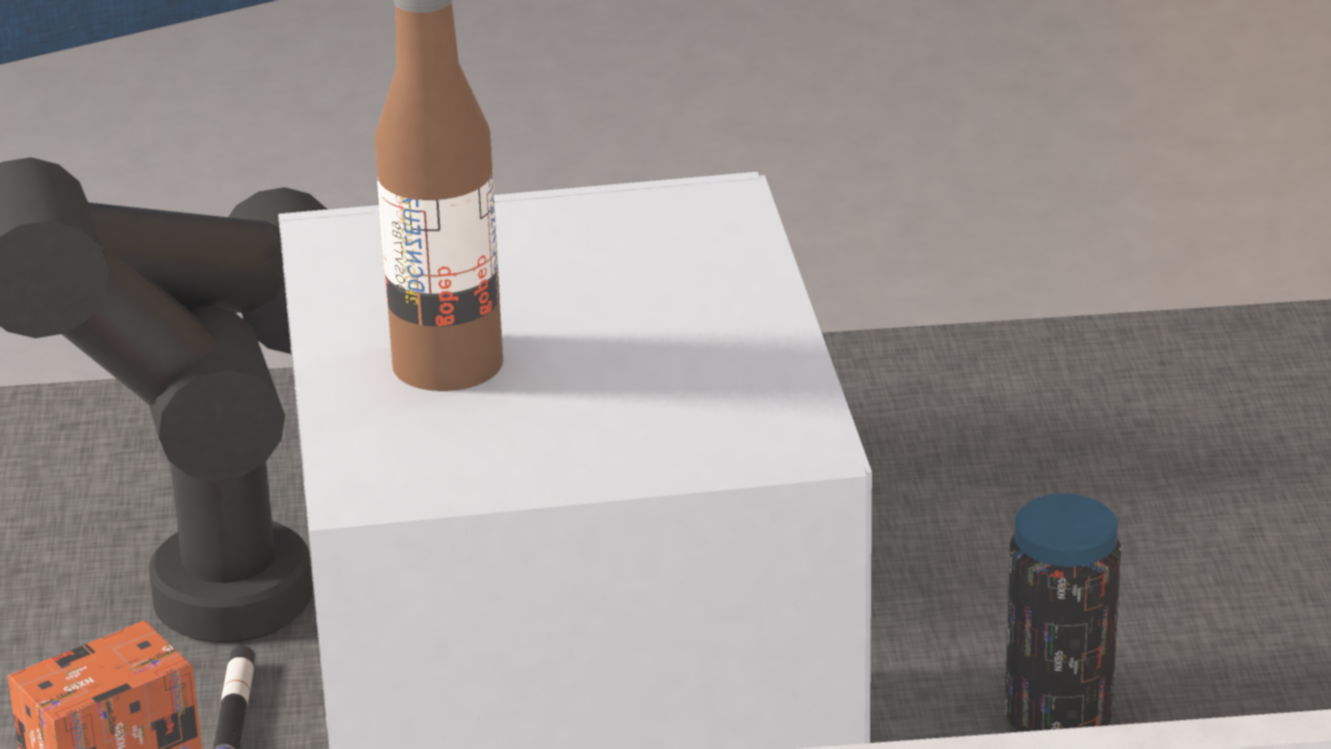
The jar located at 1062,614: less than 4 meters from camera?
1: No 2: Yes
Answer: 2
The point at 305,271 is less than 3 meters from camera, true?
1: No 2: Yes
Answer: 2
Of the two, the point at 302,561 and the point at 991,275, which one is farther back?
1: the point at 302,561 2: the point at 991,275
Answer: 2
